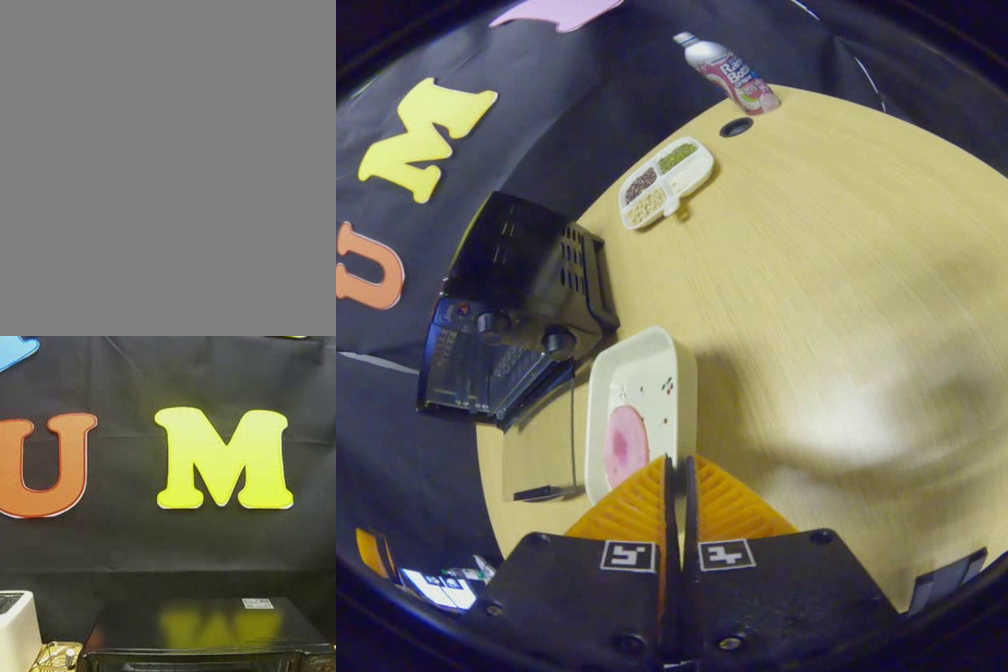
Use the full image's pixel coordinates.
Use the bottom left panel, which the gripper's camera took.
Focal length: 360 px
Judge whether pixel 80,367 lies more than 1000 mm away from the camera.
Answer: no
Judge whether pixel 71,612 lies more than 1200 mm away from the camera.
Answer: no
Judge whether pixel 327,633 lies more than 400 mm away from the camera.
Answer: yes
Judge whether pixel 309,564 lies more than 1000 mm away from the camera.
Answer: no
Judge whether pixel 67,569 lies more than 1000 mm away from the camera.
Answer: no
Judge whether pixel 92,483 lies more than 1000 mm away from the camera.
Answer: no
